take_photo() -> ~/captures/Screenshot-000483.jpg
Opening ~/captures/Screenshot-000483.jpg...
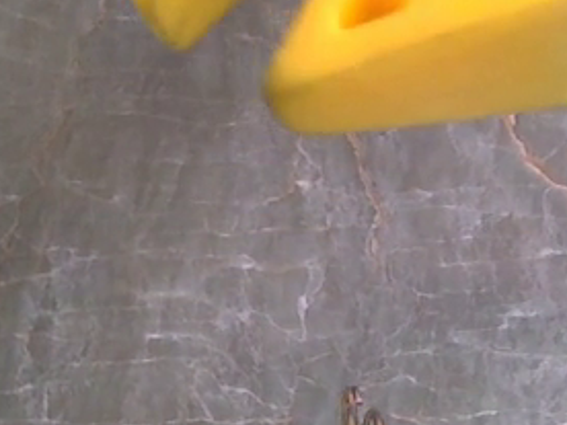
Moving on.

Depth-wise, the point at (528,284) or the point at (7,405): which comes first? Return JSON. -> {"answer": "point at (7,405)"}
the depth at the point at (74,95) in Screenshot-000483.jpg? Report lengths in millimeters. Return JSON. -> {"answer_mm": 279}
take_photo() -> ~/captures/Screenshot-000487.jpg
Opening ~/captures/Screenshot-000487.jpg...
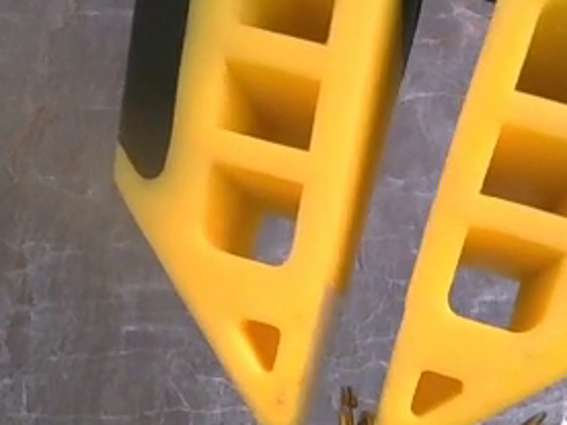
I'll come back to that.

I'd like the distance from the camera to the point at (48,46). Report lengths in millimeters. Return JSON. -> {"answer_mm": 292}
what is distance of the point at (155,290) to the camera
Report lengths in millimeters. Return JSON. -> {"answer_mm": 246}
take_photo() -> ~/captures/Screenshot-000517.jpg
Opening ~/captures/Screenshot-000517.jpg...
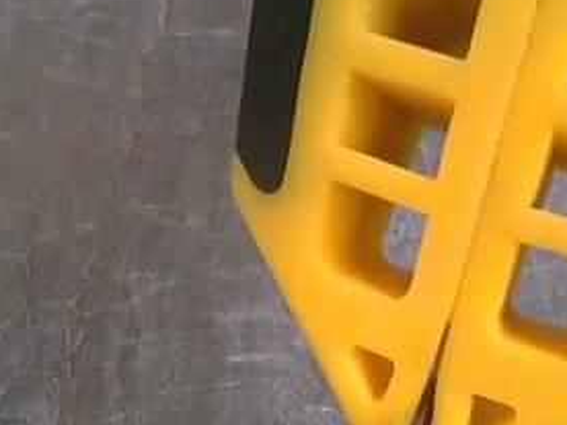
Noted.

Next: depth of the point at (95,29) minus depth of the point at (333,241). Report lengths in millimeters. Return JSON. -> {"answer_mm": 212}
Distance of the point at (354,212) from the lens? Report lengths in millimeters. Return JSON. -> {"answer_mm": 89}
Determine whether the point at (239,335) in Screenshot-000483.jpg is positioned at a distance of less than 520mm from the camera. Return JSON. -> {"answer": true}
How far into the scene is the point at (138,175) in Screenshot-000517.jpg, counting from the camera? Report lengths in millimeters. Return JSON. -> {"answer_mm": 268}
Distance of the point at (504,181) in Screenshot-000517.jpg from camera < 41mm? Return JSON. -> {"answer": false}
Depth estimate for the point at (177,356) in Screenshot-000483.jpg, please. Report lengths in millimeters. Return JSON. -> {"answer_mm": 232}
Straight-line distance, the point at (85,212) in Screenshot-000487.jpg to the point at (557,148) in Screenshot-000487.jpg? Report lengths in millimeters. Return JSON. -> {"answer_mm": 198}
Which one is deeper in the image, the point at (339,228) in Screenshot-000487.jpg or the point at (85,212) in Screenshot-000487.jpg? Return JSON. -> {"answer": "point at (85,212) in Screenshot-000487.jpg"}
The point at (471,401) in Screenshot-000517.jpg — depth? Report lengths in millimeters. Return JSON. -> {"answer_mm": 83}
